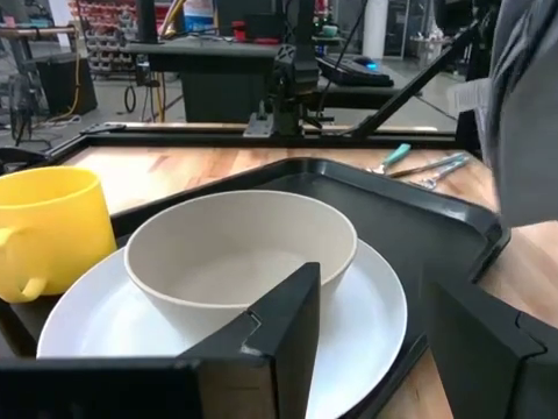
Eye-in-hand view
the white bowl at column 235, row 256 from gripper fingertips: 27 centimetres.
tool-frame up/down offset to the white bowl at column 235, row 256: 10 centimetres down.
